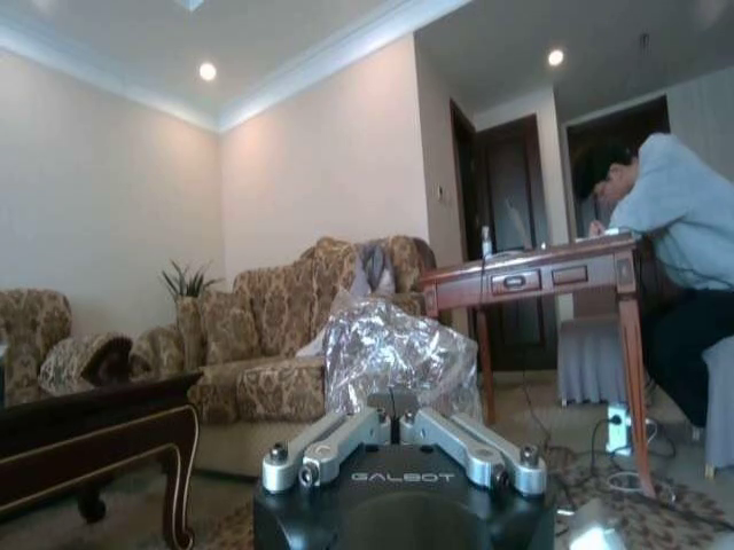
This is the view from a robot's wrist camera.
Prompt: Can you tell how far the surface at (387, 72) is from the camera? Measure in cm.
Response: Close to 321.4 centimeters.

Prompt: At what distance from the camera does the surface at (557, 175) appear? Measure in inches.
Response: I'd say 157.9 inches.

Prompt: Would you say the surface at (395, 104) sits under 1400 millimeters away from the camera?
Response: No

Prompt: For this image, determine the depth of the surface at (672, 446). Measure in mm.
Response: 1754 millimeters from the camera.

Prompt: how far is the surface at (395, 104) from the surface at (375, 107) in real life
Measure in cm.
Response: I'd say 19.5 centimeters.

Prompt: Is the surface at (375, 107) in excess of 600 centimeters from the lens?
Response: No

